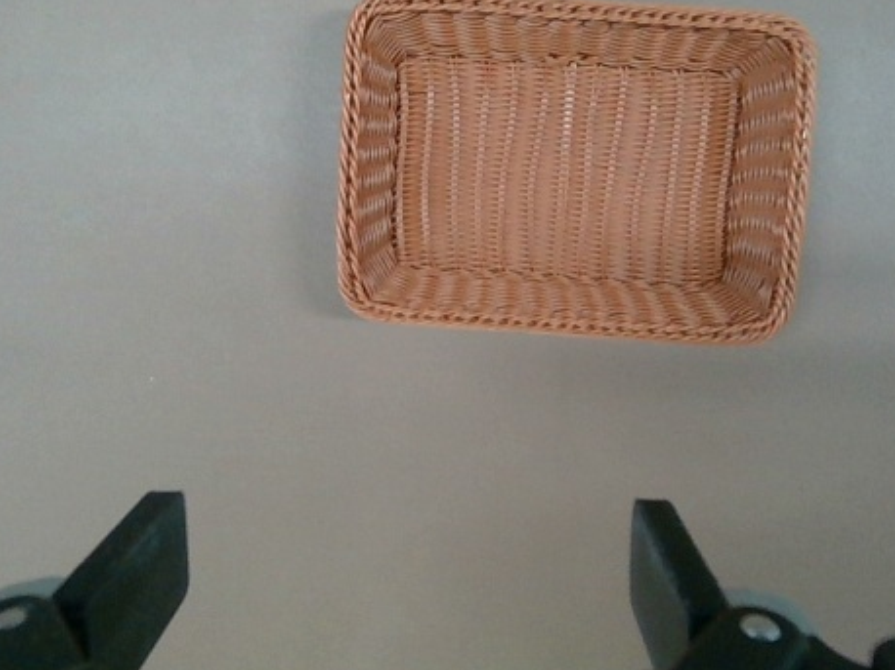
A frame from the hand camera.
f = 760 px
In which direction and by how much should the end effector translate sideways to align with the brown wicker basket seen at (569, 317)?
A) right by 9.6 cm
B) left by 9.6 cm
A
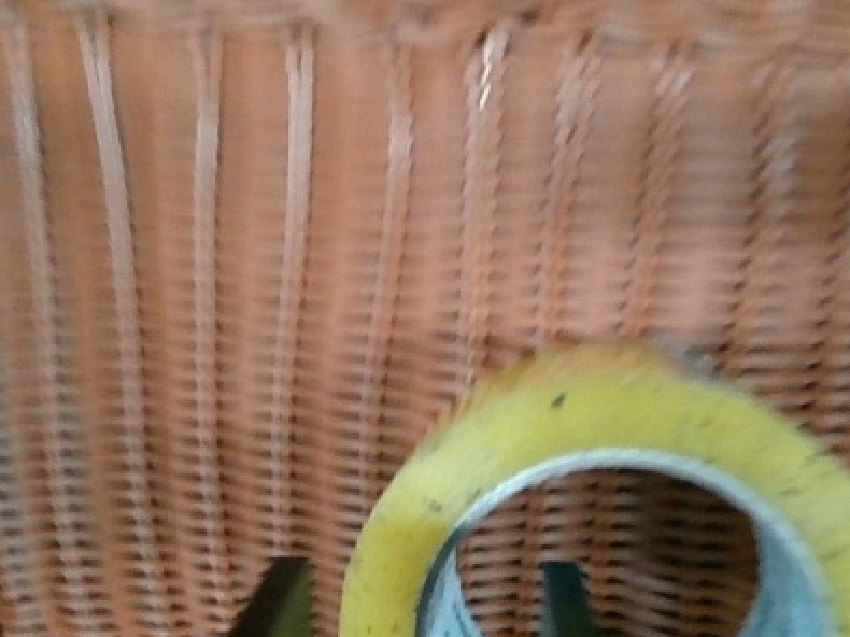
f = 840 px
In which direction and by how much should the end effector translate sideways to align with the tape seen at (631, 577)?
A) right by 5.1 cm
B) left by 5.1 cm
A
